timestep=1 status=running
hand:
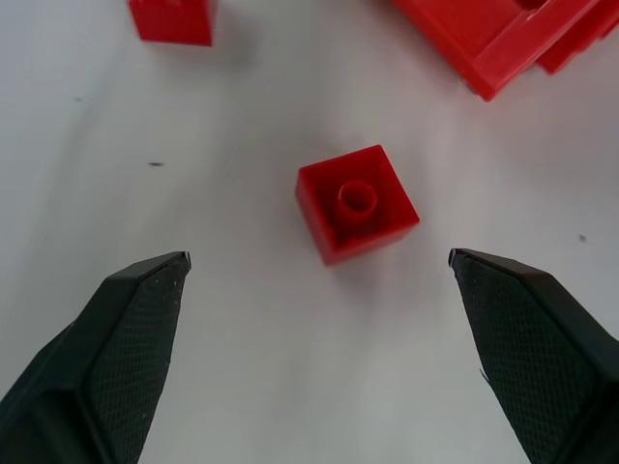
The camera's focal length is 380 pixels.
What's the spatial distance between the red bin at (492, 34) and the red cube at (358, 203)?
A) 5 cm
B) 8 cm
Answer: B
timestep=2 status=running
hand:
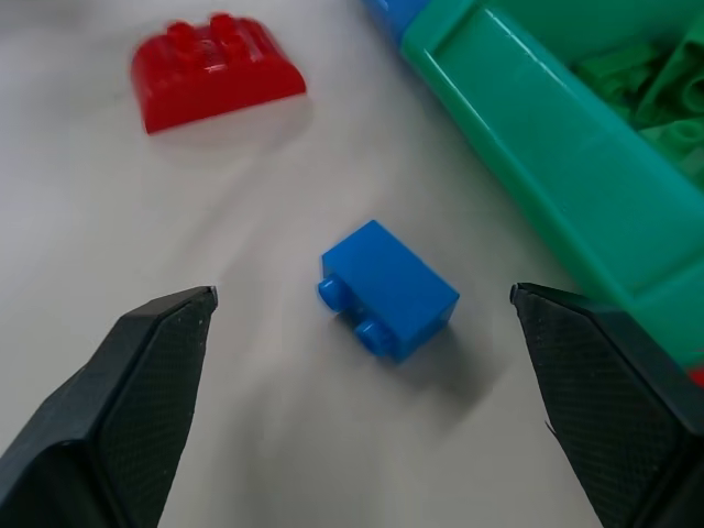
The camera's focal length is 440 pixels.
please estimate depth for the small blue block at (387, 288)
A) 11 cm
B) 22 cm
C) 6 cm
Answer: A
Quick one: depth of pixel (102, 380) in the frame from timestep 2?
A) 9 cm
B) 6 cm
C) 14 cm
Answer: B
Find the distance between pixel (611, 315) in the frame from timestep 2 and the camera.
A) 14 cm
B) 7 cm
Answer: B
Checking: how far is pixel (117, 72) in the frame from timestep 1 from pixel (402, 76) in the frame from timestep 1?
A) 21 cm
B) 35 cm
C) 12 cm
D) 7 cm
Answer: C
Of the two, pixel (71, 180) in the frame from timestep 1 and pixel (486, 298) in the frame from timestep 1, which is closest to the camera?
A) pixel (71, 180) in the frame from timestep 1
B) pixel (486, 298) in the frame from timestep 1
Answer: B
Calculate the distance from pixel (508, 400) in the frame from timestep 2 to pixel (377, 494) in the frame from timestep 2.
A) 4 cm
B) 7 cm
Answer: A
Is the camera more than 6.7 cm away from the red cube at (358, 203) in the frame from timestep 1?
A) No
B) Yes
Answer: B
